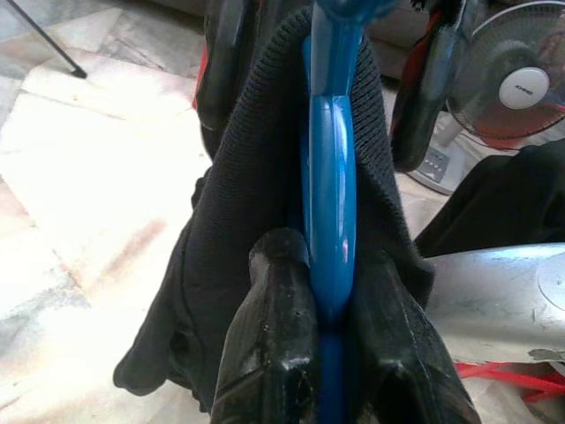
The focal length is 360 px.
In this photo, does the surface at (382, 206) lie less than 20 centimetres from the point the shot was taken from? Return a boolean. True
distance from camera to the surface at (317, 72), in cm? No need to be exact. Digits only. 7
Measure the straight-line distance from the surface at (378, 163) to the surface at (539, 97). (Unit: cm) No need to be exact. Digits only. 102
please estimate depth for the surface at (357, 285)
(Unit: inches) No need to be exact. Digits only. 3
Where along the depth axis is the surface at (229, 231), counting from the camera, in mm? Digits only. 129
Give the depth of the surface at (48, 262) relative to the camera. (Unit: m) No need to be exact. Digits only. 0.77
